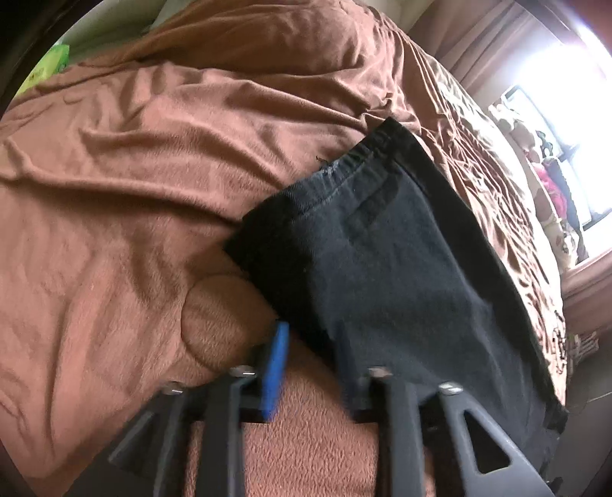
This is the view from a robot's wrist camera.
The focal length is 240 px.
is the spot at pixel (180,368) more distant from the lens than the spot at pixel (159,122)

nope

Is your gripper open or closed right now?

My gripper is open, with a gap between its fingers.

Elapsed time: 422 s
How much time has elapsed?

422 seconds have elapsed.

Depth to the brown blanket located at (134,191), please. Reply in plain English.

The image puts the brown blanket located at (134,191) at a depth of 0.107 metres.

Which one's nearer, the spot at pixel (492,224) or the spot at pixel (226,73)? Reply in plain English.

Comparing the spot at pixel (492,224) and the spot at pixel (226,73), the smaller distance from the camera belongs to the spot at pixel (226,73).

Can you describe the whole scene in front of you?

A black piece of clothing, which looks like a pair of pants, lies across a wrinkled reddish-brown cloth. My dark gripper fingers are at the bottom of the view, and one has a blue part. In the upper right there is a bright window with curtains and what look like soft toys near it.

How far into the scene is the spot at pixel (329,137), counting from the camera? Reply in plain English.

Seen from the camera, the spot at pixel (329,137) lies at a depth of 0.216 metres.

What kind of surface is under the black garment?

It is lying on a wrinkled, reddish-brown cloth that looks like bedding.

